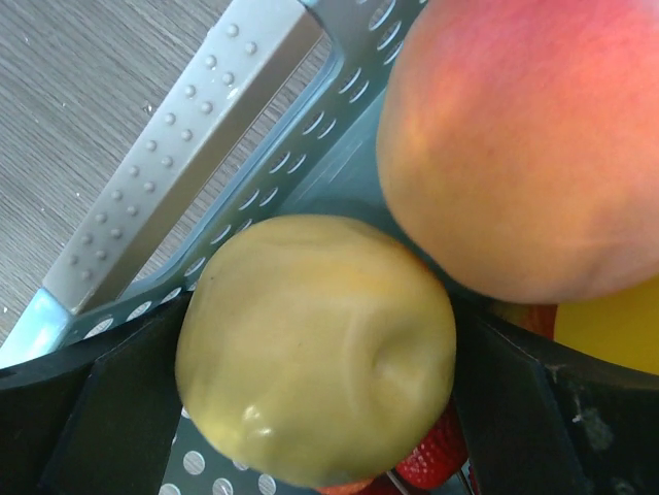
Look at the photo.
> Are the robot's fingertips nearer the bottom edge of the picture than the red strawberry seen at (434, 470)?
No
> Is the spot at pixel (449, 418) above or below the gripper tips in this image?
Below
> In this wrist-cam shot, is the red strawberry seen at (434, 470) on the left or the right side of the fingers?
Right
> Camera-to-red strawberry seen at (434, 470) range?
13.0 cm
